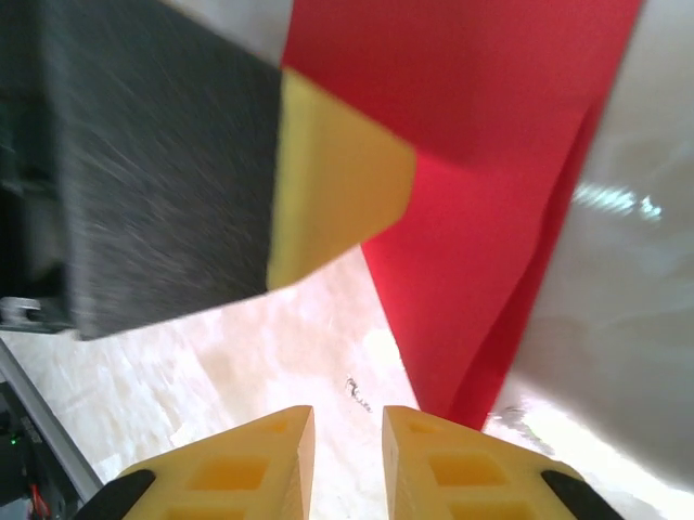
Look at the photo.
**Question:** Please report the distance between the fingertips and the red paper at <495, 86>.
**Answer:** About 8.4 cm from the red paper at <495, 86>.

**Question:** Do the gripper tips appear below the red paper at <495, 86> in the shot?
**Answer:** Yes.

